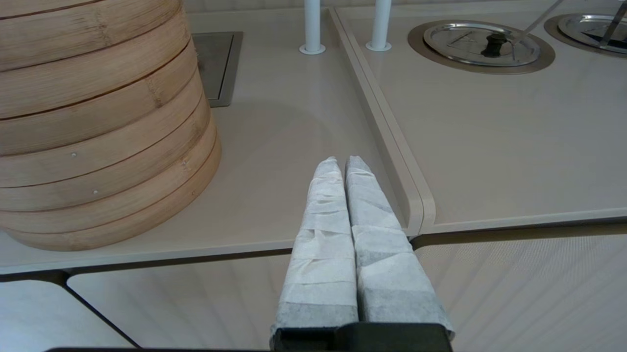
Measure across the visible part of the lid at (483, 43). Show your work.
Physical size ~ 19.9 cm
Edges: (423, 36), (540, 51)
Apparent size = sqrt((540 - 423)**2 + (51 - 36)**2) = 118 px
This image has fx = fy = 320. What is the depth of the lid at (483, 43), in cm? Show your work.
Distance from the camera = focal length * physical size / apparent size = 320 * 19.9 / 118 = 54.0 cm
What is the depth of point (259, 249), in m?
0.30
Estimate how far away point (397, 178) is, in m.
0.32
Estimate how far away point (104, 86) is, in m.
0.24
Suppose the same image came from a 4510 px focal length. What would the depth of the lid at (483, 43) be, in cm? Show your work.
Distance from the camera = focal length * physical size / apparent size = 4510 * 19.9 / 118 = 760.6 cm
